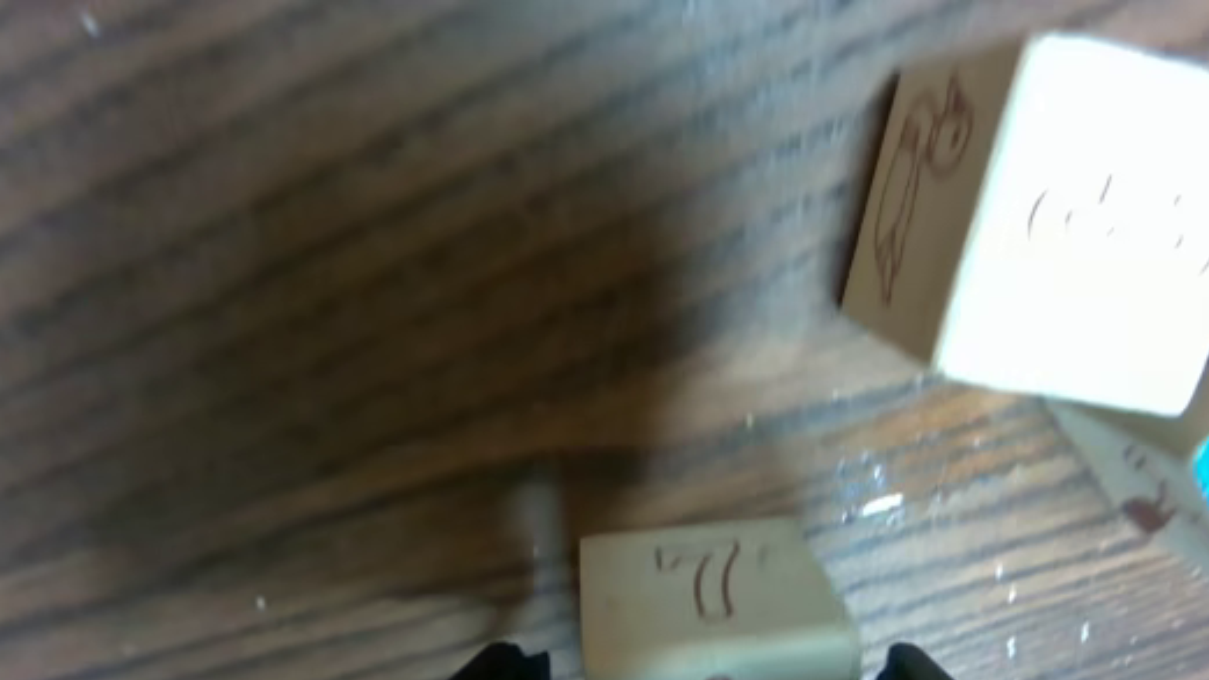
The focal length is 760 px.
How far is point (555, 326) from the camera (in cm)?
9.5
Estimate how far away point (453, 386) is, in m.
0.096
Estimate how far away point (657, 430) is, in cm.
10.2
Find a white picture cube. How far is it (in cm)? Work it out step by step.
Location: (1087, 158)
Edge pixels: (1026, 390), (1116, 45)
Size in the image = √((1116 - 1026)² + (390 - 45)²) = 357 px
Physical size ≈ 3.1 cm
Distance = focal length · physical size / size in the image = 760 · 3.1 / 357 = 6.6 cm
